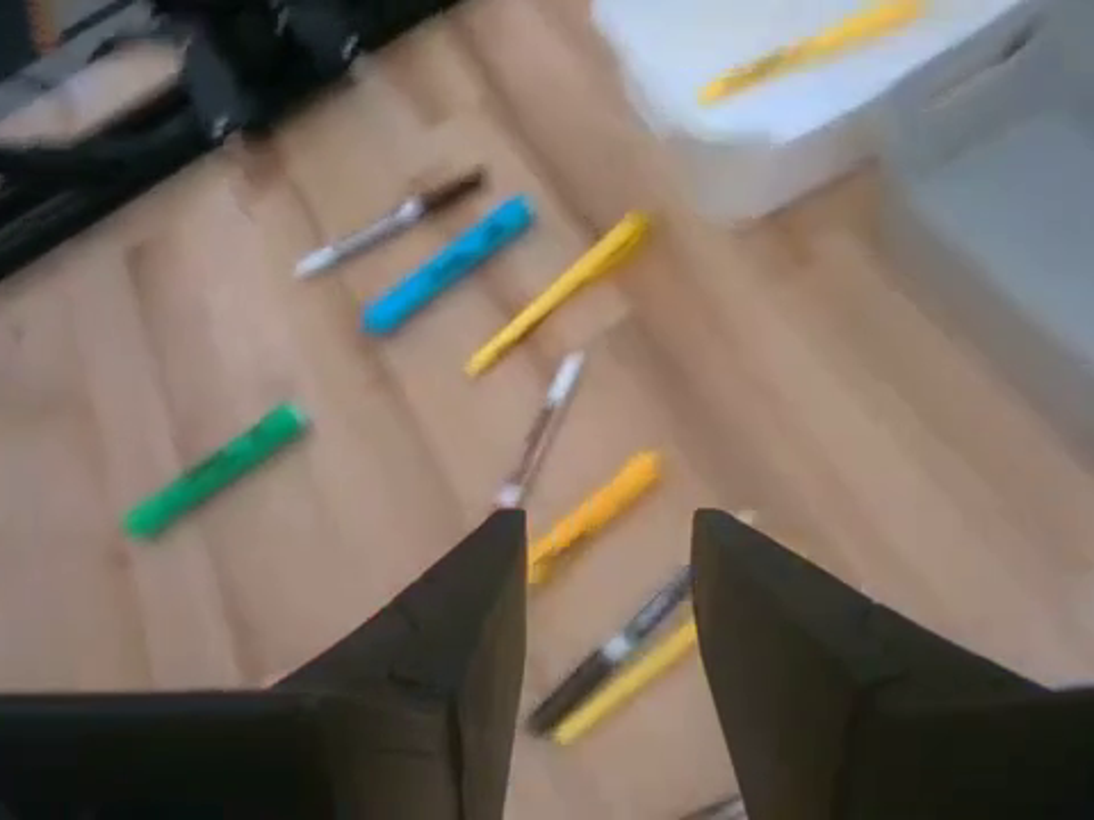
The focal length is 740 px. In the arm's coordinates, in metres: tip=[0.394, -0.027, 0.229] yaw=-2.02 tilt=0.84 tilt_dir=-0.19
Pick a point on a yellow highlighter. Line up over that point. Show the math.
Yellow highlighter: at (639, 470)
Where the gripper would land: (721, 689)
Offset right in the image ≈ -0.029 m
Offset up in the image ≈ 0.098 m
Image right, in the arm's axes = (cos(yaw), sin(yaw)) = (cos(-2.02), sin(-2.02)) = (-0.434, -0.901)
Image up, in the arm's axes = (-sin(yaw), cos(yaw)) = (0.901, -0.434)
Move = offset right * image right + offset up * image up = -0.029 * (-0.434, -0.901) + 0.098 * (0.901, -0.434) = (0.101, -0.016) m
Target = tip + move = (0.394, -0.027) + (0.101, -0.016) = (0.495, -0.043) m
Length of the move = sqrt(0.101^2 + (-0.016)^2) = 0.102 m
Lined up already (within 0.02 m)? 0.102 >= 0.02, so no
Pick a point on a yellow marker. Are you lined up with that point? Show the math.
Yellow marker: at (614, 247)
Where the gripper would land: (721, 689)
Offset right in the image ≈ -0.036 m
Offset up in the image ≈ 0.233 m
Image right, in the arm's axes = (cos(yaw), sin(yaw)) = (cos(-2.02), sin(-2.02)) = (-0.434, -0.901)
Image up, in the arm's axes = (-sin(yaw), cos(yaw)) = (0.901, -0.434)
Move = offset right * image right + offset up * image up = -0.036 * (-0.434, -0.901) + 0.233 * (0.901, -0.434) = (0.226, -0.069) m
Target = tip + move = (0.394, -0.027) + (0.226, -0.069) = (0.620, -0.096) m
Length of the move = sqrt(0.226^2 + (-0.069)^2) = 0.236 m
Lined up (within 0.02 m)? 0.236 >= 0.02, so no
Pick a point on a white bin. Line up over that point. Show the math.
White bin: at (762, 146)
Where the gripper would land: (721, 689)
Offset right in the image ≈ 0.046 m
Offset up in the image ≈ 0.236 m
Image right, in the arm's axes = (cos(yaw), sin(yaw)) = (cos(-2.02), sin(-2.02)) = (-0.434, -0.901)
Image up, in the arm's axes = (-sin(yaw), cos(yaw)) = (0.901, -0.434)
Move = offset right * image right + offset up * image up = 0.046 * (-0.434, -0.901) + 0.236 * (0.901, -0.434) = (0.193, -0.144) m
Target = tip + move = (0.394, -0.027) + (0.193, -0.144) = (0.587, -0.171) m
Length of the move = sqrt(0.193^2 + (-0.144)^2) = 0.241 m
Lined up already (within 0.02 m)? 0.241 >= 0.02, so no
